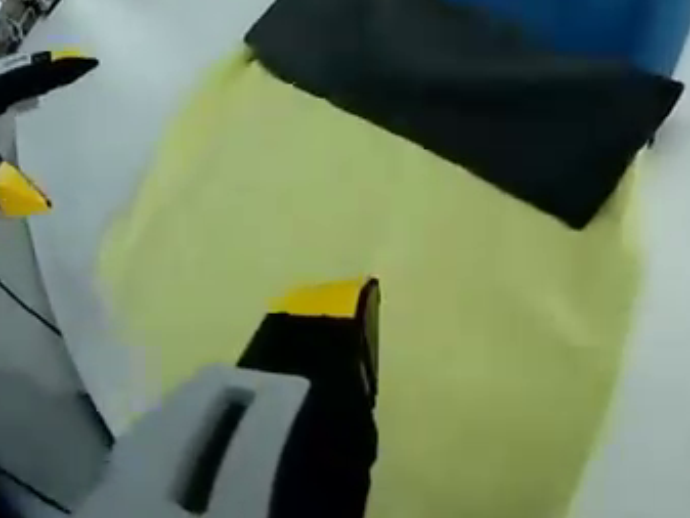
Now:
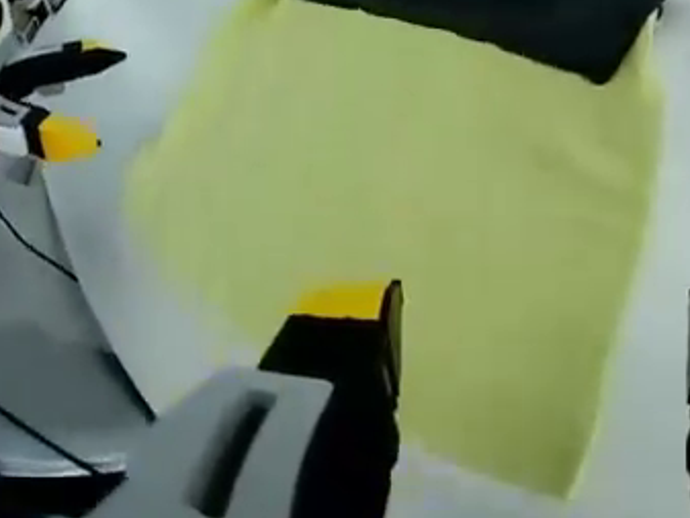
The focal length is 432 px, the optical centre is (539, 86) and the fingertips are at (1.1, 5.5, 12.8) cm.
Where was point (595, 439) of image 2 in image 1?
out of view
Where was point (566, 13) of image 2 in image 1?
[545, 136]
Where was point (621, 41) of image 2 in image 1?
[603, 185]
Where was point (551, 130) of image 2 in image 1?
[525, 278]
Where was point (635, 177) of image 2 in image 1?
[611, 341]
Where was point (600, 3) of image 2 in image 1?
[584, 129]
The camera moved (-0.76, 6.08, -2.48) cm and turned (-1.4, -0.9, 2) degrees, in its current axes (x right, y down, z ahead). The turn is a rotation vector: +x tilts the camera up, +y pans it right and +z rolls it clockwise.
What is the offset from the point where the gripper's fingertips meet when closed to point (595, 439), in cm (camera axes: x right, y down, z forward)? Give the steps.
Same point in image 1: out of view, so can't triangulate
Estimated depth ≈ 11.6 cm
Right of the camera ≈ 2.0 cm
Down from the camera ≈ 12.7 cm
Offset = (right, down, depth) − fingertips = (2.0, 12.7, 11.6) − (1.1, 5.5, 12.8) = (0.9, 7.2, -1.2) cm
Between the fingers? no
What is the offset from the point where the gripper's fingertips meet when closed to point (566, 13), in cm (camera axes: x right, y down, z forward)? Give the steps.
Same point in image 1: (545, 136)
Lens distortion: small
Corrected for the turn = (545, 136) rotated by (1.4, 0.9, -2) degrees = (553, 125)
Parallax in y = 125 − 13 = 112 px
Pixels from centre = 125 − 86 = 39 px
Depth = (focal length × move down − pixels from centre × move ahead) / parallax = (432 × 6.08 − 39 × (-2.48)) / 112 = (2626.56 − (-96.72)) / 112 = 2723.28 / 112 = 24.3 cm
Right of the camera = (x − centre x) × depth / focal length = (566 − 539) × 24.3 / 432 = 1.5 cm
Down from the camera = (y − centre y) × depth / focal length = (13 − 86) × 24.3 / 432 = -4.1 cm
Offset = (right, down, depth) − fingertips = (1.5, -4.1, 24.3) − (1.1, 5.5, 12.8) = (0.4, -9.6, 11.5) cm
Between the fingers? no
